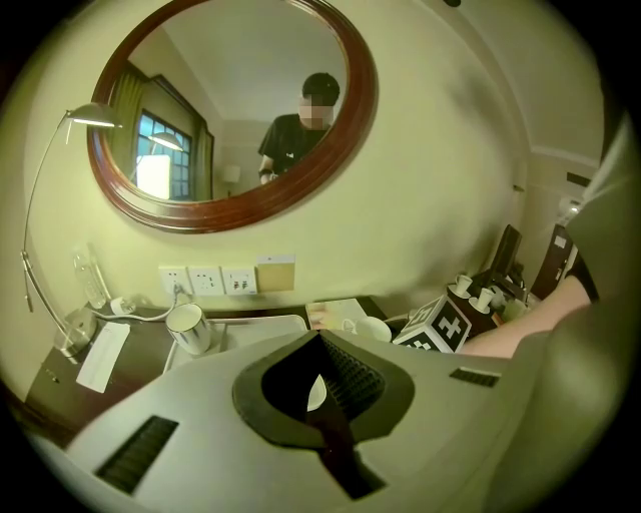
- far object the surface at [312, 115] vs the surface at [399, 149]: surface at [399, 149]
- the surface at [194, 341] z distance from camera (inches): 8.7
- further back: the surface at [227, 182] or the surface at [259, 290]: surface at [259, 290]
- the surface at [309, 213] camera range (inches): 14.8
